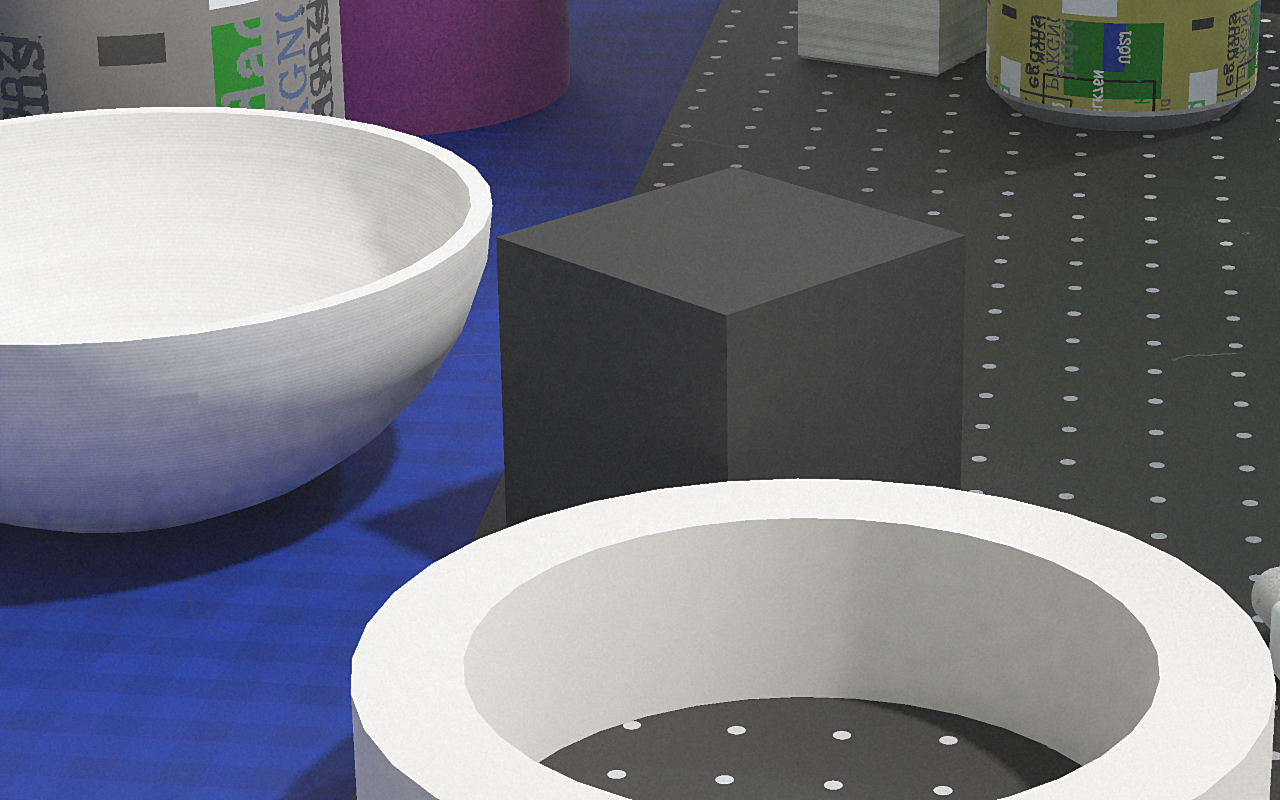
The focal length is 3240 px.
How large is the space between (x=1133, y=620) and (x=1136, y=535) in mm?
81

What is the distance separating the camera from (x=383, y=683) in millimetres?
351

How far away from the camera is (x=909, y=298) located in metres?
0.423

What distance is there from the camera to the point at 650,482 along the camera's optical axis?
419 mm

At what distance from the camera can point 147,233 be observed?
20.05 inches

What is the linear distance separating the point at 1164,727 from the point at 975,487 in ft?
0.410

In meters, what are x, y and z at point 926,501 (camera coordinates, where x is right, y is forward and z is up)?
(0.035, 0.395, -0.012)

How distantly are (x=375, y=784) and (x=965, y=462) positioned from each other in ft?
0.501

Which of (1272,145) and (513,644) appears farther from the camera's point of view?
(1272,145)

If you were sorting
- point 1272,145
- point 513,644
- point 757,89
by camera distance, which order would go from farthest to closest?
point 757,89 → point 1272,145 → point 513,644

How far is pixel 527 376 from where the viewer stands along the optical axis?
0.433 meters

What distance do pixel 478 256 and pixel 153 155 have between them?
8.1cm

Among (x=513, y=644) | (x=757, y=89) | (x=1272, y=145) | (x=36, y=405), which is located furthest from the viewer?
(x=757, y=89)

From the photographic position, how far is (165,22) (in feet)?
1.725

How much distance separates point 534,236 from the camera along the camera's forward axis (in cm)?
43.0

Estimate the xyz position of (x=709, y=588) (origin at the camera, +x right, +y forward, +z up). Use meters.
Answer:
(0.008, 0.393, -0.023)

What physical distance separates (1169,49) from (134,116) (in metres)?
0.210

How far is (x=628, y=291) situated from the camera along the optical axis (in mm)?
413

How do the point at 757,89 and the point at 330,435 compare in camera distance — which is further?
the point at 757,89

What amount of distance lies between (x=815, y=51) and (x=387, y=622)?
0.330 metres

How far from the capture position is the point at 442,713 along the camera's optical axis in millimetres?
344

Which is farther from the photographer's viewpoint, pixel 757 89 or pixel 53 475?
pixel 757 89

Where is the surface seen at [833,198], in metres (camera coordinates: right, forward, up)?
(0.026, 0.443, 0.028)
